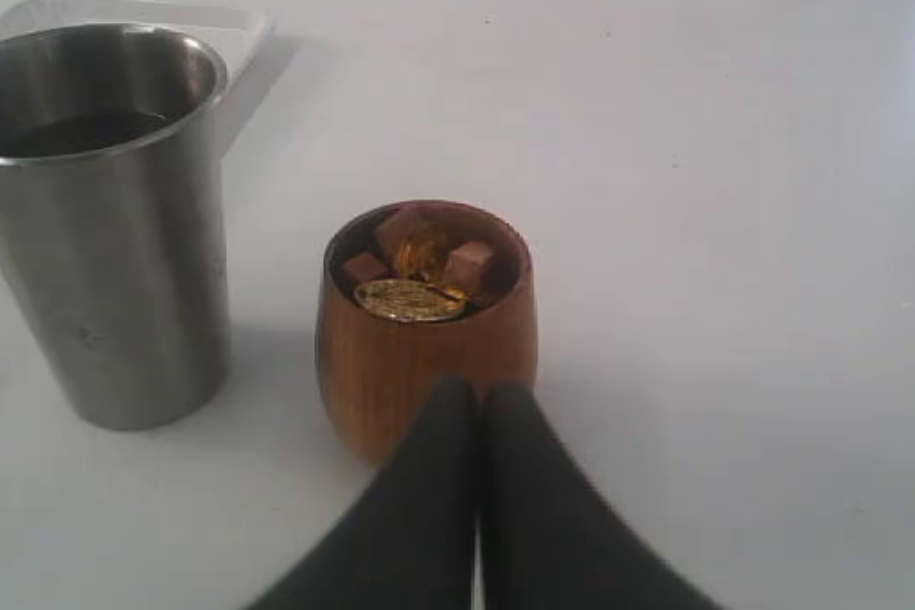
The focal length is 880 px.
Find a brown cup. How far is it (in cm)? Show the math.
Pixel: (381, 367)
Edge pixels: (317, 338), (534, 322)
Size in the image = √((534 − 317)² + (338 − 322)²) = 218 px
Physical size ≈ 7.1 cm
Depth = focal length × physical size / size in the image = 880 × 7.1 / 218 = 28.7 cm
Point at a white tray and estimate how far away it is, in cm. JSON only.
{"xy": [232, 31], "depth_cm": 60.9}
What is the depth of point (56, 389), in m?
0.343
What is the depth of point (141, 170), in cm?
25.8
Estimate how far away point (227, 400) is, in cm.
34.0
